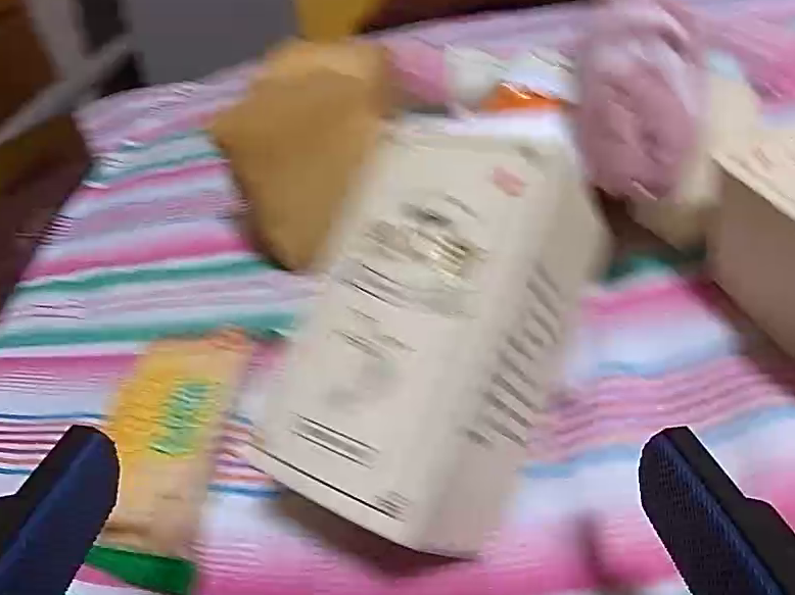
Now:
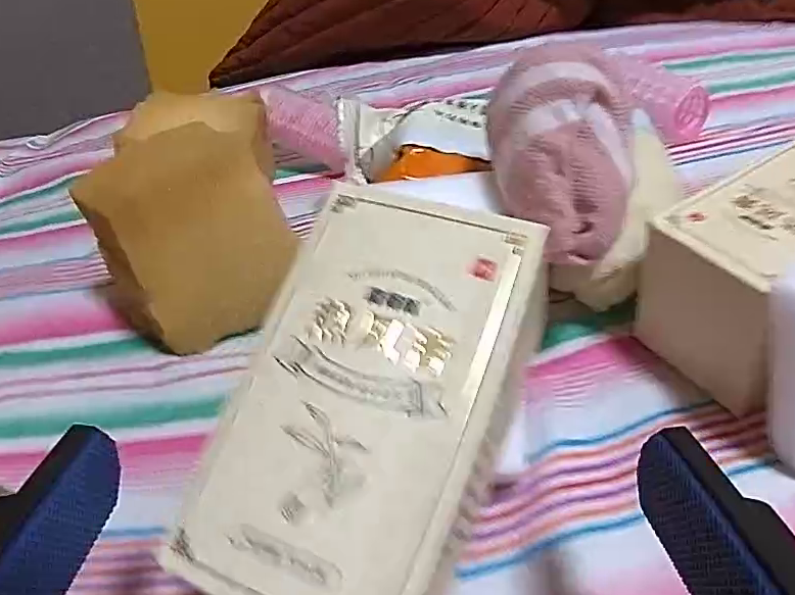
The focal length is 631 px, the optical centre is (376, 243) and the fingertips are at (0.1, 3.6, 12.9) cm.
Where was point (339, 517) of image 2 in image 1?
[381, 407]
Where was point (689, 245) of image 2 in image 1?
[750, 184]
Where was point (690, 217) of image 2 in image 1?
[756, 159]
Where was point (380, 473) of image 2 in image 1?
[417, 367]
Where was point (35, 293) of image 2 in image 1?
[176, 220]
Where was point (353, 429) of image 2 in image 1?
[395, 330]
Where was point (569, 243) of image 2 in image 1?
[640, 179]
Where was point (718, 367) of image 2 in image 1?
[776, 309]
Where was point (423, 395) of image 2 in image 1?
[455, 299]
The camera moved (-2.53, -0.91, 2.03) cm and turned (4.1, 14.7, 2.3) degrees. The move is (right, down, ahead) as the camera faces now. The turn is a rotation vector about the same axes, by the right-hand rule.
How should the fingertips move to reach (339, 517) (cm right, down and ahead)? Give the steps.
Same point in image 1: (381, 407)
Lens distortion: significant, but it mostly cancels in the depth
Corrected for the turn = (381, 407) rotated by (-4.1, -14.7, -2.3) degrees = (222, 465)
Disparity in x = 222 - 339 = -117 px
Pixels from centre = 222 - 376 = -154 px
Depth = (focal length × move right - pixels from centre × move ahead) / disparity = (631 × (-2.53) - (-154) × 2.03) / (-117) = (-1596.43 - (-312.62)) / (-117) = -1283.81 / (-117) = 11.0 cm
Right of the camera ≈ -0.7 cm
Down from the camera ≈ 5.1 cm
Offset = (right, down, depth) - fingertips = (-0.7, 5.1, 11.0) - (0.1, 3.6, 12.9) = (-0.8, 1.5, -1.9) cm
If I closed now, would that point be between the fingertips? yes
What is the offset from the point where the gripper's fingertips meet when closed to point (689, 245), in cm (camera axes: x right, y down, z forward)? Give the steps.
Same point in image 1: (750, 184)
Lens distortion: too large to triangulate
Depth by eye ≈ 16.9 cm
Right of the camera ≈ 9.2 cm
Down from the camera ≈ 0.1 cm
Offset = (right, down, depth) - fingertips = (9.2, 0.1, 16.9) - (0.1, 3.6, 12.9) = (9.1, -3.5, 4.0) cm
If I closed now, would that point be between the fingertips? no
